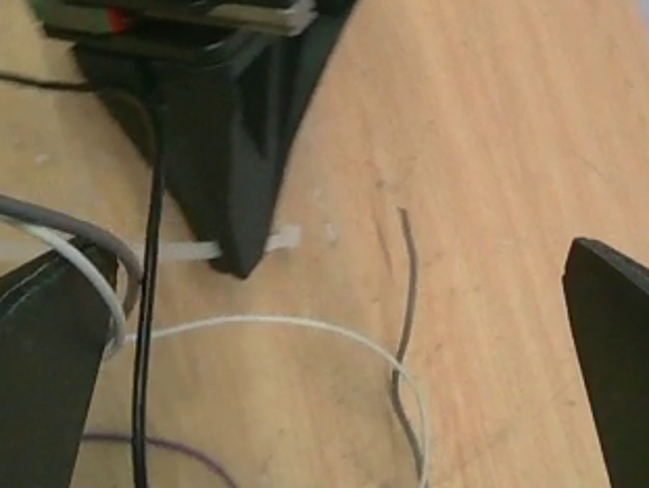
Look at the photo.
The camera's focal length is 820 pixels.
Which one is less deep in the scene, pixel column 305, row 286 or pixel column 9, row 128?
Pixel column 9, row 128 is nearer the lens.
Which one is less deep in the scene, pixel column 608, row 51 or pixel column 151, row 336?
Pixel column 151, row 336 is nearer the lens.
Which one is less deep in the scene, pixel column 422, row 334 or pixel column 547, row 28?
Pixel column 422, row 334 is nearer the lens.
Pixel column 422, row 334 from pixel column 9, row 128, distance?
Somewhere around 0.184m.
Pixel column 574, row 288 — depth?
0.147m from the camera.
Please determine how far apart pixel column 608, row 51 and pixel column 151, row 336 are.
It comes to 0.424m.
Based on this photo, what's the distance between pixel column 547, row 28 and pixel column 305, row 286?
roughly 0.291m
